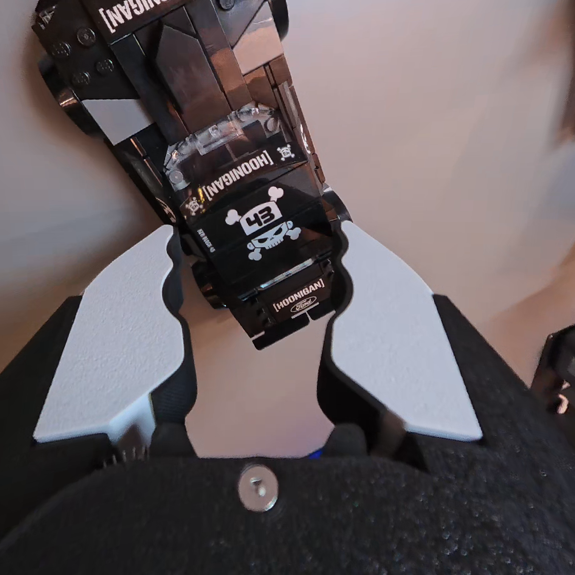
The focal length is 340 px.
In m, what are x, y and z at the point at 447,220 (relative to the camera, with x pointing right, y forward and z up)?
(0.099, 0.222, 0.045)

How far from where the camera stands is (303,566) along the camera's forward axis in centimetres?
4.7

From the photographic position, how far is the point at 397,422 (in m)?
0.067

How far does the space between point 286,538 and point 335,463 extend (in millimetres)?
12

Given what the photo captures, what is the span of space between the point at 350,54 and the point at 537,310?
0.308 metres

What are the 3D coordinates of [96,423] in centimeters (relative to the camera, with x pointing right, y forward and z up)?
(-3.5, 6.2, -2.4)

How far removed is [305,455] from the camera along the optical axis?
0.357m

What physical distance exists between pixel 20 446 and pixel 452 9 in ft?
0.682

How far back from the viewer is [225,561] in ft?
0.153

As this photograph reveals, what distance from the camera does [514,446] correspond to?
0.215 ft

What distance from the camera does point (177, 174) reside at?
11.6cm

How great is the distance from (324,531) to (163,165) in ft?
0.364

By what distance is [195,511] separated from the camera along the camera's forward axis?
5.0 cm

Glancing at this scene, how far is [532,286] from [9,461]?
0.352m

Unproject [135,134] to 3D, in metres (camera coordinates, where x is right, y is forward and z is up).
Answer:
(-0.052, 0.106, 0.053)

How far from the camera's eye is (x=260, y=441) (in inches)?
12.11

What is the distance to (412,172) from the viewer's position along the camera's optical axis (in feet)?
0.621
